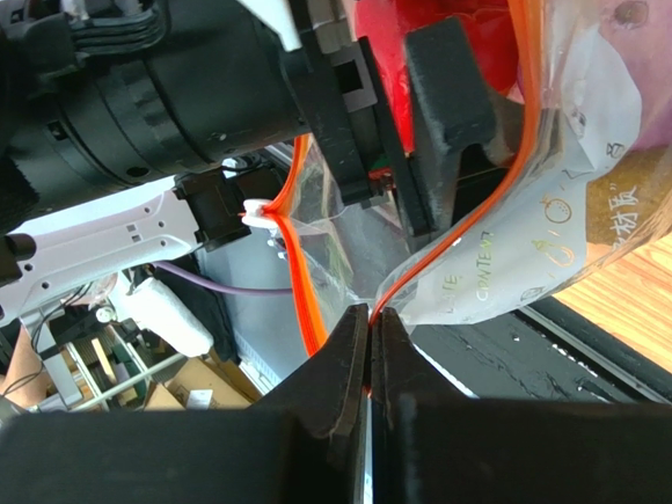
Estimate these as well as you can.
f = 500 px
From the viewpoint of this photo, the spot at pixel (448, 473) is 0.03 m away.
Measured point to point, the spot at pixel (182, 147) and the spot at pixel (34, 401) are 0.95 m apart.
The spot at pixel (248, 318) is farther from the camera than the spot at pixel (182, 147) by 0.78 m.
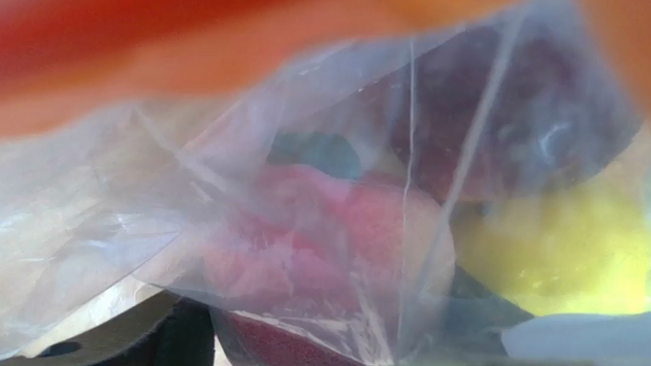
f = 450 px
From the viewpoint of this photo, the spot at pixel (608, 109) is 0.18 m away.
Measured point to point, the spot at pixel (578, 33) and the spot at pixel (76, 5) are 0.17 m apart.
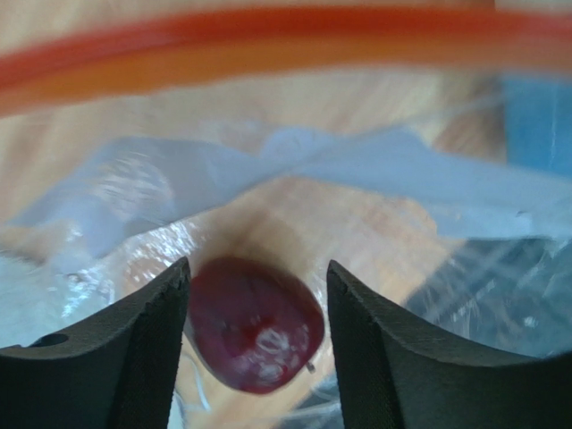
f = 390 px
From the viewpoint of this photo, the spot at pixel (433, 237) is 0.27 m away.
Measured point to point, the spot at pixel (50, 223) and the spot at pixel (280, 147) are 0.15 m apart.
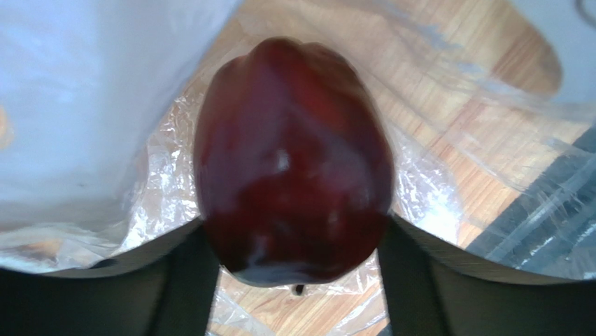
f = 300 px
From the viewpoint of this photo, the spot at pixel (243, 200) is 0.10 m away.
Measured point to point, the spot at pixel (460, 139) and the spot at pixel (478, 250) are 0.08 m apart.
